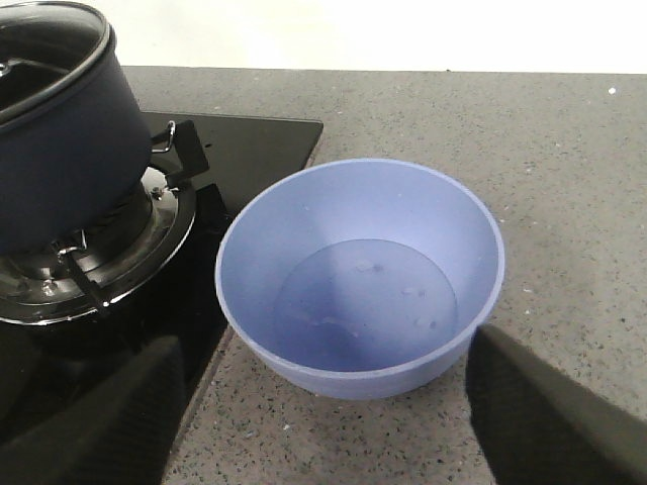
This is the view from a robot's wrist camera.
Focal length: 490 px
1. How far does the bowl at pixel 361,278 sit from the gripper fingertips? In meters, please.
~0.202 meters
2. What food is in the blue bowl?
There's no food in it; the blue bowl is empty.
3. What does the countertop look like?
It's a speckled, grey-brown surface that looks like stone.
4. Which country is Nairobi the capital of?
Kenya
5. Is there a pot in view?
Yes, a dark pot is at the upper left.
